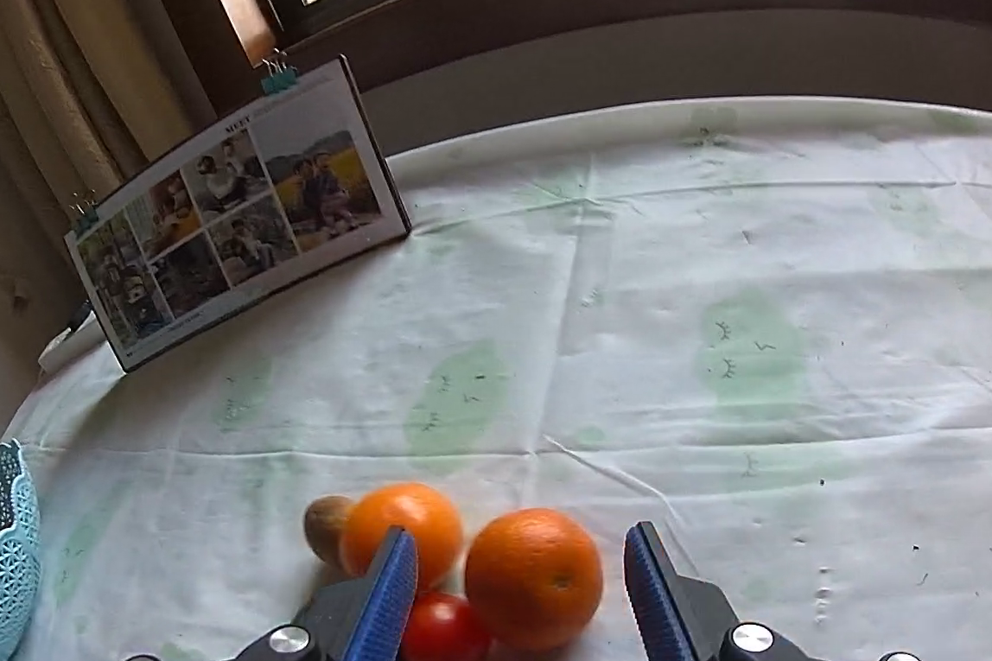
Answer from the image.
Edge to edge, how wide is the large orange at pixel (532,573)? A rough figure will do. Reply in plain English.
The span of the large orange at pixel (532,573) from edge to edge is 36 mm.
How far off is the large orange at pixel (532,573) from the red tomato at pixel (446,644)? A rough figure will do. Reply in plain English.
The real-world distance between the red tomato at pixel (446,644) and the large orange at pixel (532,573) is approximately 34 mm.
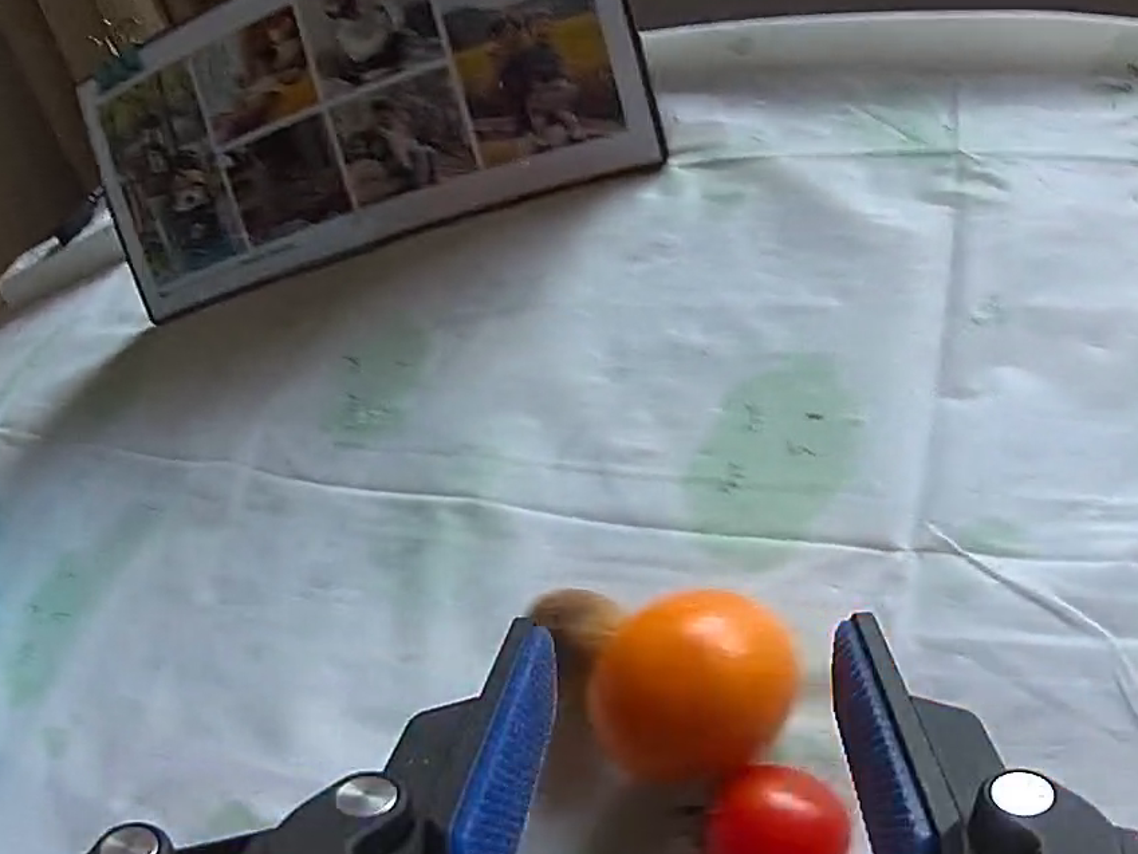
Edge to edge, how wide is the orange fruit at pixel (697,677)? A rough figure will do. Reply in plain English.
The span of the orange fruit at pixel (697,677) from edge to edge is 38 mm.
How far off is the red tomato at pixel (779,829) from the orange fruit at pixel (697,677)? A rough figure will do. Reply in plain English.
The real-world distance between the orange fruit at pixel (697,677) and the red tomato at pixel (779,829) is approximately 30 mm.
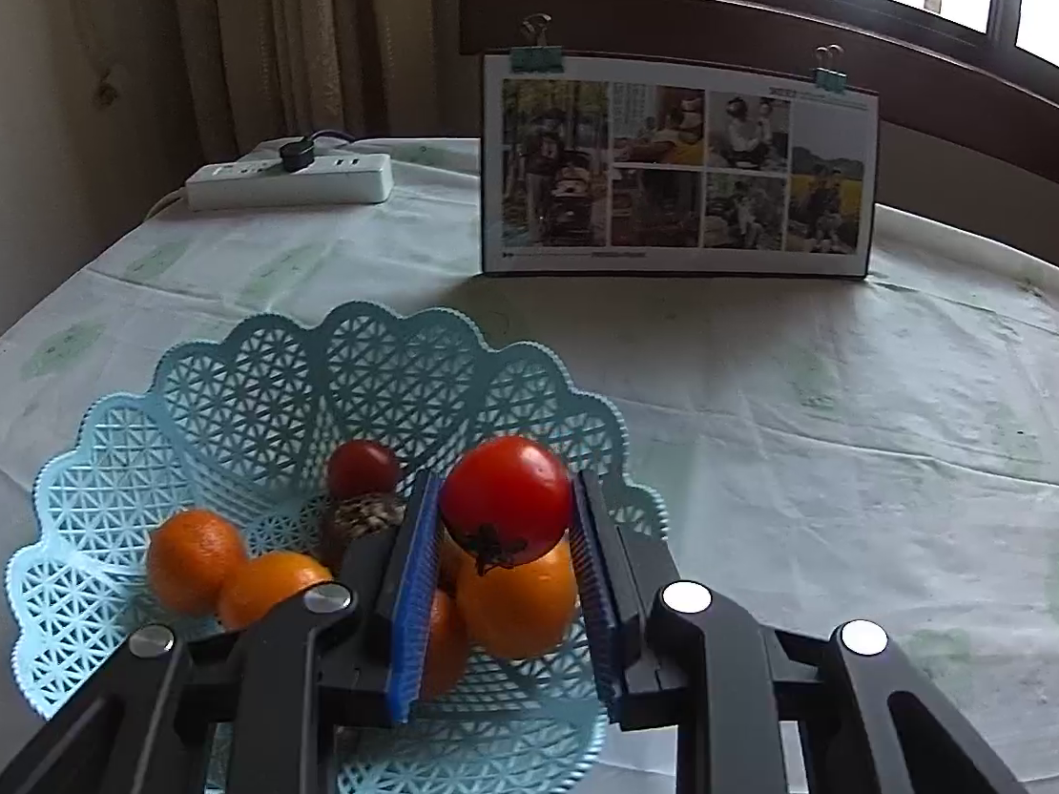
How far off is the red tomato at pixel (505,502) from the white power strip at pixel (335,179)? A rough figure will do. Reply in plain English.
The real-world distance between the white power strip at pixel (335,179) and the red tomato at pixel (505,502) is approximately 410 mm.
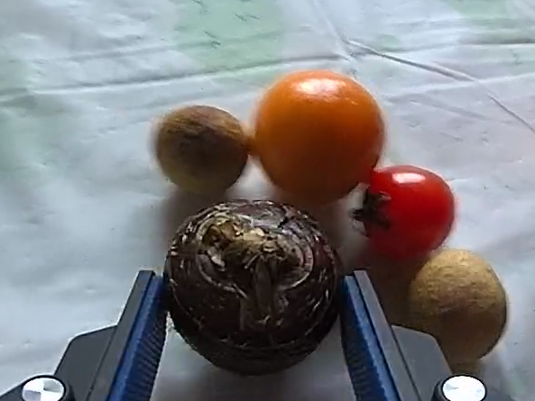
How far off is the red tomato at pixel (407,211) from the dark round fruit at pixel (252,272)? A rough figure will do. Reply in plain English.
The real-world distance between the dark round fruit at pixel (252,272) and the red tomato at pixel (407,211) is approximately 54 mm.
